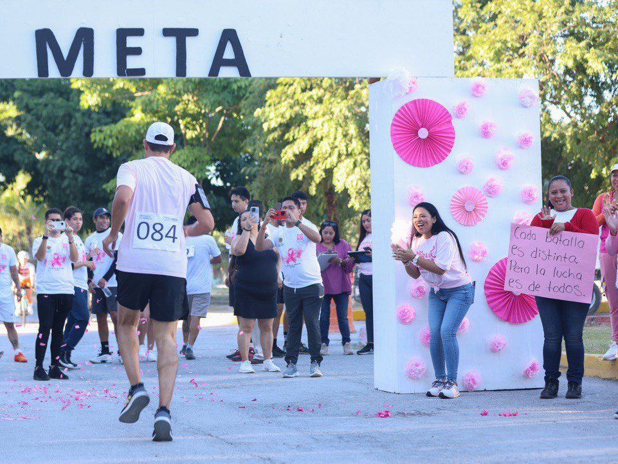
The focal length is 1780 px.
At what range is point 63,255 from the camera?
20.7 meters

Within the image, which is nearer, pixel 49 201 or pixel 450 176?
pixel 450 176

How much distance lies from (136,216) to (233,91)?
156 feet

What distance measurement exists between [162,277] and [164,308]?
0.69ft

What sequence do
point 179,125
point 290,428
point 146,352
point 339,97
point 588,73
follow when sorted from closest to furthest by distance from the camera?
point 290,428, point 146,352, point 588,73, point 339,97, point 179,125

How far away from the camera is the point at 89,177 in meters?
67.1

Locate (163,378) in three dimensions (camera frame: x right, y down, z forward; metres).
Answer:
(-0.98, 0.98, 11.94)

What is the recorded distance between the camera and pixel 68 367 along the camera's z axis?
883 inches

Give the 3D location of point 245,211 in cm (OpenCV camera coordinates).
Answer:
(-69, -23, 1964)

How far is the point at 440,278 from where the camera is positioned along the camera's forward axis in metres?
15.6

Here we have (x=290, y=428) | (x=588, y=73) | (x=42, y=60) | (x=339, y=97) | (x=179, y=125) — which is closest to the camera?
(x=290, y=428)

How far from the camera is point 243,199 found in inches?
841

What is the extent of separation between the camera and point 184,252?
40.5 feet

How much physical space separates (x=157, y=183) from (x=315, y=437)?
206 centimetres

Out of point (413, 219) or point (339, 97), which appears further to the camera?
point (339, 97)

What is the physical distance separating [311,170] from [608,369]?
3283 centimetres

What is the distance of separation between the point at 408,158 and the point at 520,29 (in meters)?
26.5

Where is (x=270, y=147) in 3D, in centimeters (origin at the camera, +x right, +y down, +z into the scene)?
(-112, -247, 5174)

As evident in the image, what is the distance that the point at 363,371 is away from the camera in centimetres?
2043

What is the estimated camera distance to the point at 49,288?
65.8ft

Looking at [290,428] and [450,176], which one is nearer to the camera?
[290,428]

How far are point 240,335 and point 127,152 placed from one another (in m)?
43.7

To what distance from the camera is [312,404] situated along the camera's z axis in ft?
49.2
